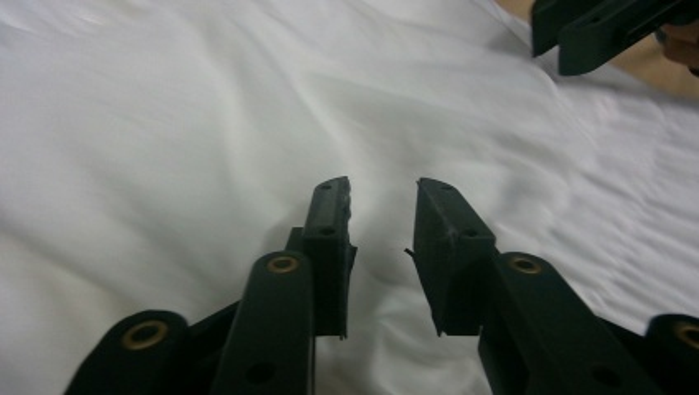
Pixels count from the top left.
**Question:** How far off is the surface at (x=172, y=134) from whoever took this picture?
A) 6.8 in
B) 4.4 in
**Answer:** A

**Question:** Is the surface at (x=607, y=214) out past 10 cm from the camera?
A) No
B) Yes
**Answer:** B

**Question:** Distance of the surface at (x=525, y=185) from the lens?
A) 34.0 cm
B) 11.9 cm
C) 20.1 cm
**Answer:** C

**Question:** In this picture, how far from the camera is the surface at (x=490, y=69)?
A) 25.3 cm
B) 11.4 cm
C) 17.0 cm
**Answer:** A

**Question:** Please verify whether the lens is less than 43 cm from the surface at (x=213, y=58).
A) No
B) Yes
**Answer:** B

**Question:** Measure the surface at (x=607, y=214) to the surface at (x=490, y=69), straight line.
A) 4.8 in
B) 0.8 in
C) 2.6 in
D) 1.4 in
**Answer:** A

